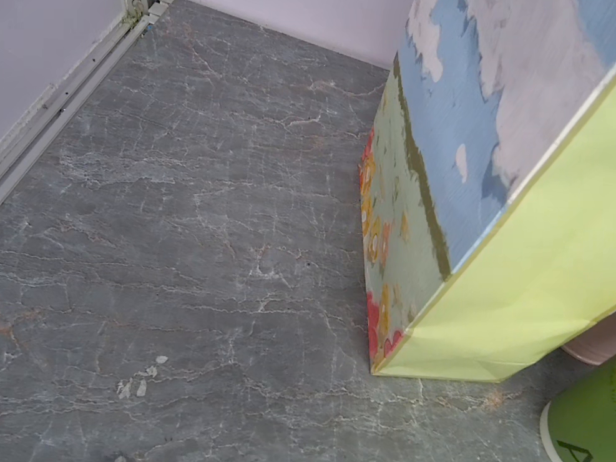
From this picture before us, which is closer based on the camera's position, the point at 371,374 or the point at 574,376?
the point at 371,374

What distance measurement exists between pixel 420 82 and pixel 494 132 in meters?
0.106

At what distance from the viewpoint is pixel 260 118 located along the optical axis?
45.4 cm

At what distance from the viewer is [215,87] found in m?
0.469

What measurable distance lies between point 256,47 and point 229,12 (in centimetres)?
7.7

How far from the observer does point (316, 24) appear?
557 mm

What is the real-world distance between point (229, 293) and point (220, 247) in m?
0.042

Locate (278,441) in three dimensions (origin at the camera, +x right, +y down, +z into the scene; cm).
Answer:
(-2.0, 13.5, 28.1)

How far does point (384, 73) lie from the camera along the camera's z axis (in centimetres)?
53.5

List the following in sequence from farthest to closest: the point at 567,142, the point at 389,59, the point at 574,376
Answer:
1. the point at 389,59
2. the point at 574,376
3. the point at 567,142

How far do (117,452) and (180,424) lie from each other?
0.039 metres

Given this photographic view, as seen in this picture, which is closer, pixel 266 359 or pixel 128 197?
pixel 266 359

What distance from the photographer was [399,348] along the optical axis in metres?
0.270

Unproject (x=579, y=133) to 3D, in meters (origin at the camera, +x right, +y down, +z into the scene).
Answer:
(0.088, -0.029, 0.133)

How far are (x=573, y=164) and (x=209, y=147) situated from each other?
338 mm

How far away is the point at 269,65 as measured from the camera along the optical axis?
0.505 m

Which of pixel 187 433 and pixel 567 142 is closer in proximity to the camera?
pixel 567 142

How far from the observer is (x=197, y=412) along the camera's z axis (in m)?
0.284

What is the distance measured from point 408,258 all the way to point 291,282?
12.5 centimetres

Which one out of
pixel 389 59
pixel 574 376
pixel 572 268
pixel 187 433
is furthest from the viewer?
pixel 389 59

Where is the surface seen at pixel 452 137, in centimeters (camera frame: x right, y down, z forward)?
(7.5, -4.4, 21.5)

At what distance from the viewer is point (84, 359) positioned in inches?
11.56

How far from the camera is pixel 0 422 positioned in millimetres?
266
